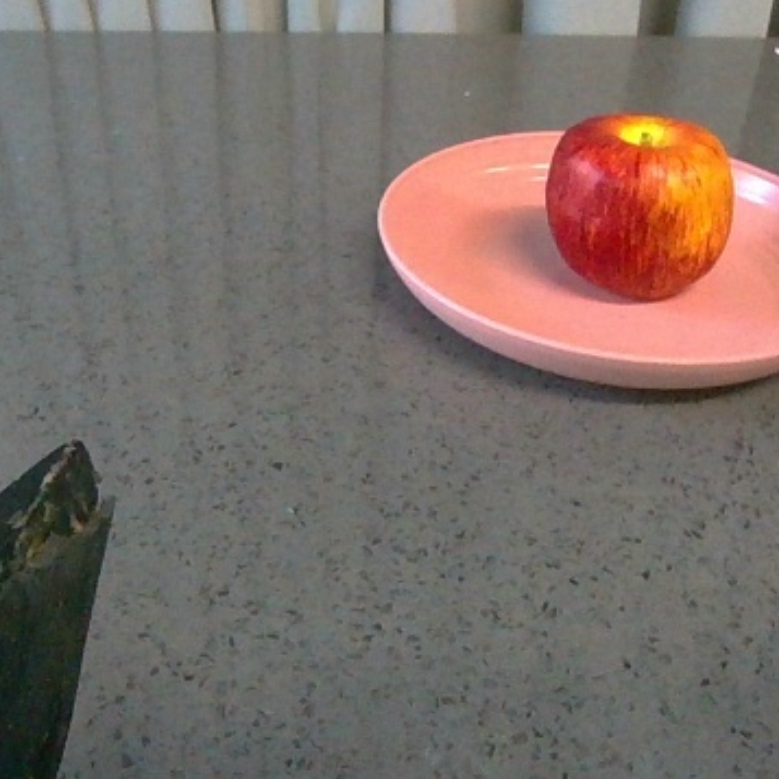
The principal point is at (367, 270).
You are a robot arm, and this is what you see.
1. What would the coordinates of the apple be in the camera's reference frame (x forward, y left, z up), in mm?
(310, -96, 27)
